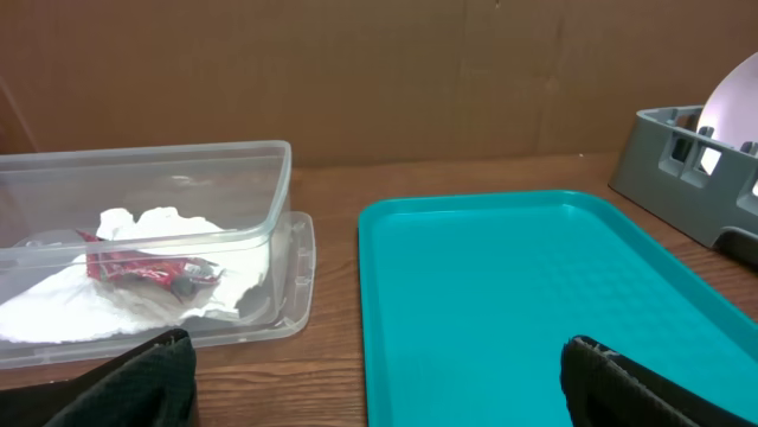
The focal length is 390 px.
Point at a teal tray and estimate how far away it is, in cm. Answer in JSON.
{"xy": [501, 273], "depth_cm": 37.4}
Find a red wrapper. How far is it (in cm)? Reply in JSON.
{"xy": [182, 274], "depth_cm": 27.8}
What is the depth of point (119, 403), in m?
0.068
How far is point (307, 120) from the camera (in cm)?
58.5
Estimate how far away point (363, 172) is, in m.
0.590
